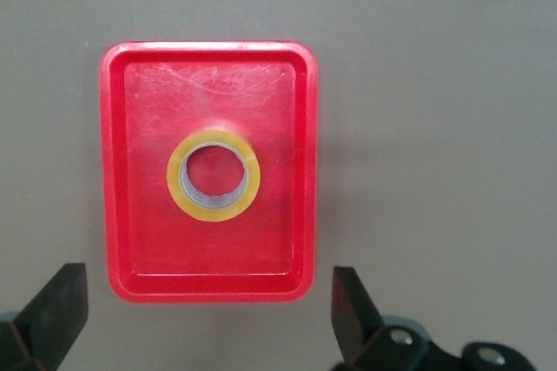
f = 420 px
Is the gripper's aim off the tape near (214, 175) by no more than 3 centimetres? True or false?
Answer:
False
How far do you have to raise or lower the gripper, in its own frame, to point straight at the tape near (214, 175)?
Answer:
Down: 5.0 centimetres.
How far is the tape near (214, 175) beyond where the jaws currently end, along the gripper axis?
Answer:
About 37.9 centimetres.
